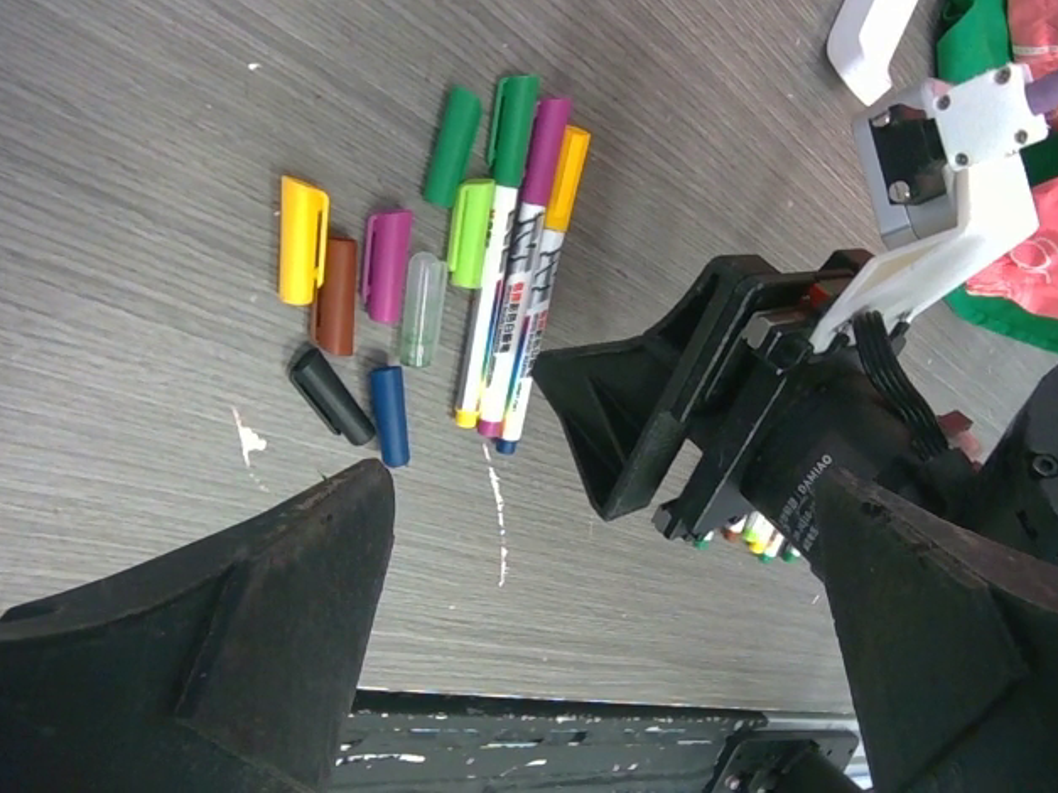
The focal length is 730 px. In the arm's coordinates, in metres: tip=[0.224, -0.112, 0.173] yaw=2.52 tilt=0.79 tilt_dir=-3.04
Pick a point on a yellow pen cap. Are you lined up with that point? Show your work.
Yellow pen cap: pixel (302, 198)
Where the gripper would land if lowered vertically: (353, 319)
Error right in the image ≈ -0.011 m
Error up in the image ≈ 0.043 m
Image right, in the arm's axes = (cos(yaw), sin(yaw)) = (cos(2.52), sin(2.52)) = (-0.813, 0.582)
Image up, in the arm's axes = (-sin(yaw), cos(yaw)) = (-0.582, -0.813)
Move = error right · image right + error up · image up = -0.011 · (-0.813, 0.582) + 0.043 · (-0.582, -0.813) = (-0.016, -0.041) m
New position = tip + move = (0.224, -0.112) + (-0.016, -0.041) = (0.208, -0.153) m
Length of the move = √((-0.016)² + (-0.041)²) = 0.044 m
Lined up (within 0.02 m)? 0.044 ≥ 0.02, so no
